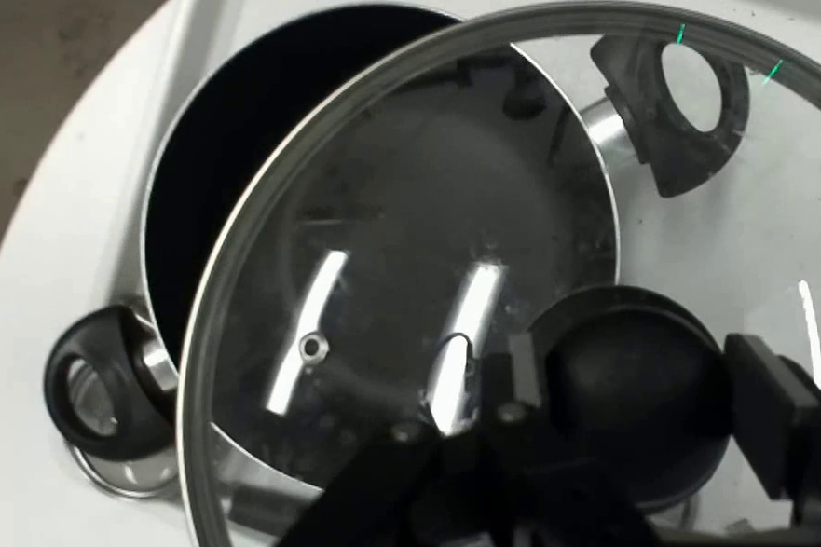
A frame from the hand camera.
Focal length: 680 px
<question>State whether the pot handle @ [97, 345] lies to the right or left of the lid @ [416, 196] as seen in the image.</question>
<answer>left</answer>
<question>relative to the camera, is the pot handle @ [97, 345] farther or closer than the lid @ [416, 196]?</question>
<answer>farther</answer>
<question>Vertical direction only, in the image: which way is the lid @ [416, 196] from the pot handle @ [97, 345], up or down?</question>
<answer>up</answer>
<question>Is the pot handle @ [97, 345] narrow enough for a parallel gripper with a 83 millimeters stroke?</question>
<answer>yep</answer>
